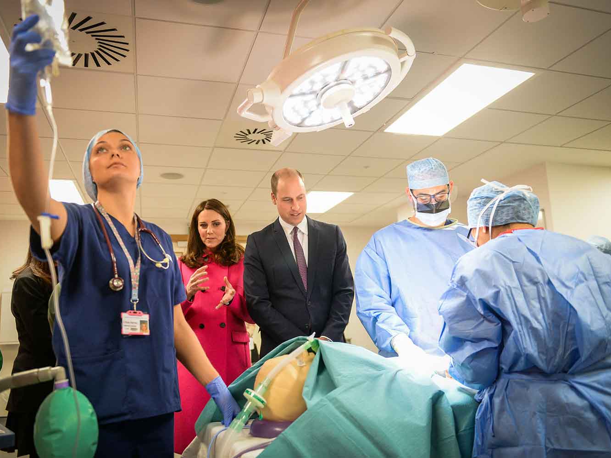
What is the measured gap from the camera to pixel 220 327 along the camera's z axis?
7.35 ft

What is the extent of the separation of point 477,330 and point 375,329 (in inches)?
27.5

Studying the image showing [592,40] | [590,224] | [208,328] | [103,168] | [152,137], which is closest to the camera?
[103,168]

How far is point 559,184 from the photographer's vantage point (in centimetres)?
573

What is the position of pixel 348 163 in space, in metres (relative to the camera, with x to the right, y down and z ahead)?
(0.50, -0.76, 5.53)

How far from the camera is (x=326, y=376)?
4.44 feet

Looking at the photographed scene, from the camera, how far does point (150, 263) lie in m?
1.25

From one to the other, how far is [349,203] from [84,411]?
6.73 metres

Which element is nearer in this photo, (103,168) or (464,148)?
(103,168)

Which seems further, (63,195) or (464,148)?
(63,195)

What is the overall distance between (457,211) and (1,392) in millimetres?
6988

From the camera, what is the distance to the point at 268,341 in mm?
2148

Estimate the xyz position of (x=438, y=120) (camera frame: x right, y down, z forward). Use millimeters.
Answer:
(1247, -1013, 4462)

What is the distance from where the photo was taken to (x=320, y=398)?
1243 mm

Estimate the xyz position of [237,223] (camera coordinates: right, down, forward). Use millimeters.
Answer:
(-1237, -100, 8698)

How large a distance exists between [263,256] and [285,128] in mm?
697

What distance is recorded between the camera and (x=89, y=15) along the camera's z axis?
2681 mm

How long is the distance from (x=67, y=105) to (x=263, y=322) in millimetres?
2733

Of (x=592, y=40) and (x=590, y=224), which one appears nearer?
(x=592, y=40)

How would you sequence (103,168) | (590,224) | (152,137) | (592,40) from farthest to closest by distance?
1. (590,224)
2. (152,137)
3. (592,40)
4. (103,168)

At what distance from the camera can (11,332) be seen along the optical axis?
7178 millimetres

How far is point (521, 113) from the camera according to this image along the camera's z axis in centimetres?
436

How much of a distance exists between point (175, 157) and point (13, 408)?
319 cm
